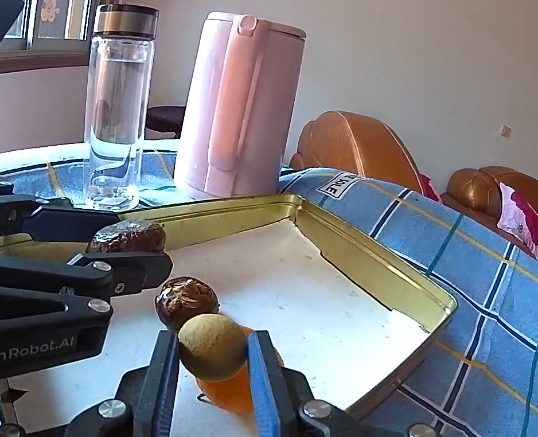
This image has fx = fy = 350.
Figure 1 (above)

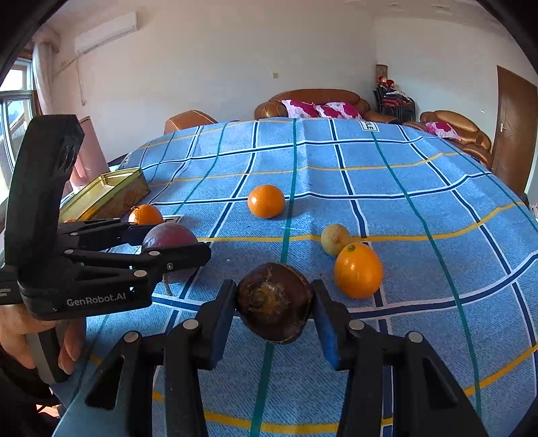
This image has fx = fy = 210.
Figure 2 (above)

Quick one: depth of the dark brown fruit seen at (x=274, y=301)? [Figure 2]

9.5cm.

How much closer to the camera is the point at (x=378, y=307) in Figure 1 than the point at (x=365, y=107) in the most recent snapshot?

245.6cm.

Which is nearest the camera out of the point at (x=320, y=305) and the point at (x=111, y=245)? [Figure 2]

The point at (x=320, y=305).

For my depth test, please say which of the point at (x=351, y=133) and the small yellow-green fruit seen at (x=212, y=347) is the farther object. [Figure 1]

The point at (x=351, y=133).

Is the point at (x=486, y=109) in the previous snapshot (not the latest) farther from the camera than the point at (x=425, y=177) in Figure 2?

Yes.

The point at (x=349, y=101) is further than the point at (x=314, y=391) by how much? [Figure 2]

250.8cm.

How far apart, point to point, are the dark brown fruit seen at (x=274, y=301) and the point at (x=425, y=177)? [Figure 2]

28.9cm.

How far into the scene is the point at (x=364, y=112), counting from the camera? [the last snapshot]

272.6cm.

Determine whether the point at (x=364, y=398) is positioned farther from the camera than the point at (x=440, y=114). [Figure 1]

No.

